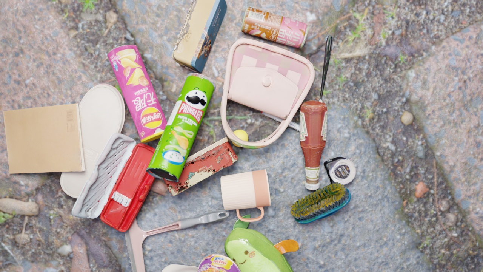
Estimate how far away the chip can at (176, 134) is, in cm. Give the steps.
Edges: (206, 77), (161, 178)
Physical span parallel to the image plane ~ 23.8 cm
Span in the image = sqrt((206 - 161)**2 + (178 - 77)**2) = 111 px
Focal length ~ 350 px
Distance from the camera = focal length * physical span / span in the image = 350 * 23.8 / 111 = 75.0 cm
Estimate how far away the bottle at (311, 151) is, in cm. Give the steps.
Edges: (312, 100), (312, 190)
Physical span parallel to the image plane ~ 20.6 cm
Span in the image = 190 - 100 = 90 px
Distance from the camera = focal length * physical span / span in the image = 350 * 20.6 / 90 = 80.1 cm
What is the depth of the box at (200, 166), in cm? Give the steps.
Edges: (165, 184), (232, 149)
Physical span parallel to the image plane ~ 17.1 cm
Span in the image = sqrt((232 - 165)**2 + (184 - 149)**2) = 76 px
Distance from the camera = focal length * physical span / span in the image = 350 * 17.1 / 76 = 78.8 cm
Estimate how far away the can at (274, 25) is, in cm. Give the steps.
Edges: (243, 18), (306, 36)
Physical span parallel to the image plane ~ 14.9 cm
Span in the image = sqrt((306 - 243)**2 + (36 - 18)**2) = 66 px
Distance from the camera = focal length * physical span / span in the image = 350 * 14.9 / 66 = 79.0 cm
